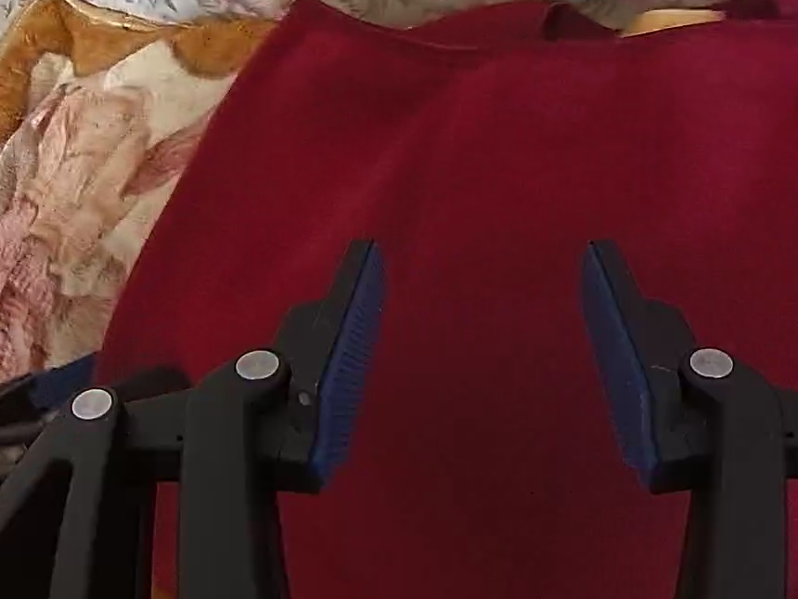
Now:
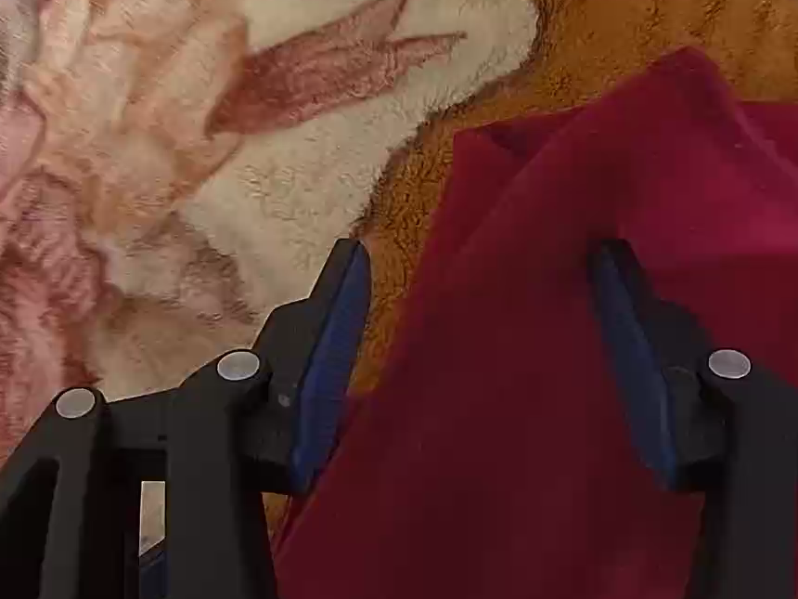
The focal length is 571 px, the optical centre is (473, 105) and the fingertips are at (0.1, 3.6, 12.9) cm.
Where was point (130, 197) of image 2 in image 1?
[78, 240]
